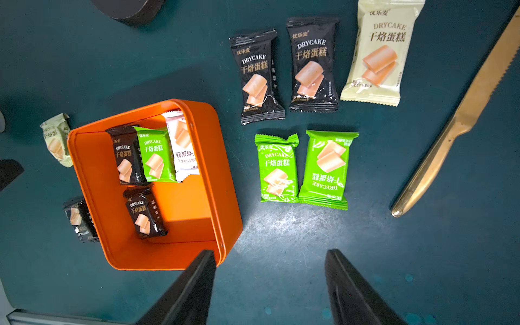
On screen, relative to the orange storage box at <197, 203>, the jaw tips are lower.
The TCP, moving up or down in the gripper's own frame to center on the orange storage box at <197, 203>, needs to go 87 millimeters down.
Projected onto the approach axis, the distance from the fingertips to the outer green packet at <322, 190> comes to 110 millimeters.
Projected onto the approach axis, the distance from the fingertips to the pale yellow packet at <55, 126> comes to 222 millimeters.
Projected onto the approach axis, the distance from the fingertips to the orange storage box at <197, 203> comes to 153 millimeters.
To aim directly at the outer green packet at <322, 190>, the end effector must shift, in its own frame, down.
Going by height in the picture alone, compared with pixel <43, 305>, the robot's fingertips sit higher.
